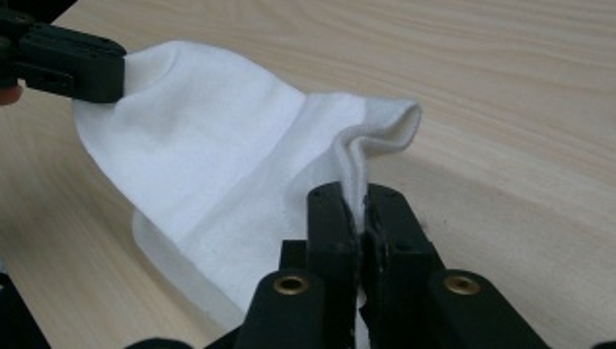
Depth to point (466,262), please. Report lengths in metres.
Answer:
0.170
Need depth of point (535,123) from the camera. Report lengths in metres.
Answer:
0.195
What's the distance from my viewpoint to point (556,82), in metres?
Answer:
0.204
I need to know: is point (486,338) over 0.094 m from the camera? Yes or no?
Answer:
No.
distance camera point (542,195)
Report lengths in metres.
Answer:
0.175
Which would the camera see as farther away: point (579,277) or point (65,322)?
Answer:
point (65,322)
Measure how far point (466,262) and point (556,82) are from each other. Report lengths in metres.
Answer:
0.103
